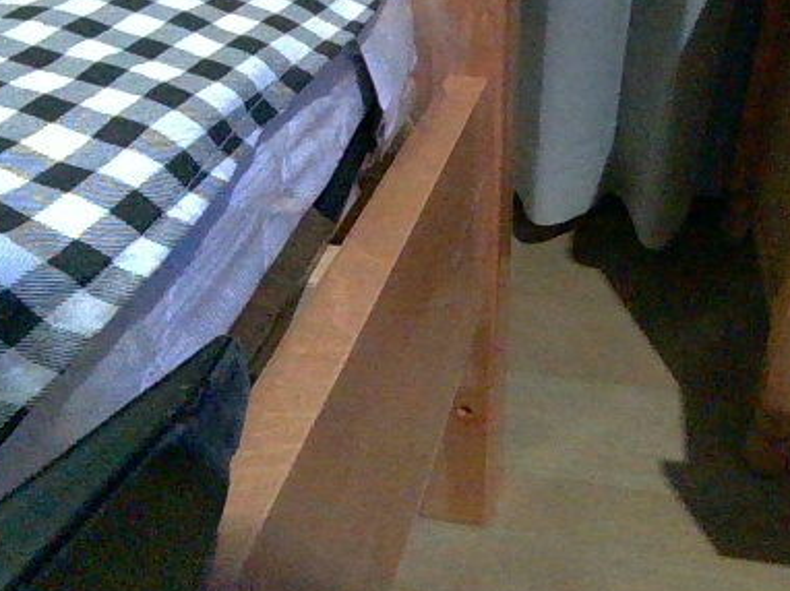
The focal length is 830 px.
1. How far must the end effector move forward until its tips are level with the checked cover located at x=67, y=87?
Approx. 5.1 in.
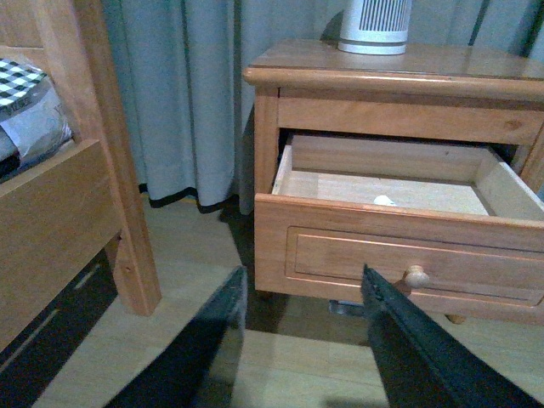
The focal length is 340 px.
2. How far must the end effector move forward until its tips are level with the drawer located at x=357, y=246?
Approx. 9.0 in.
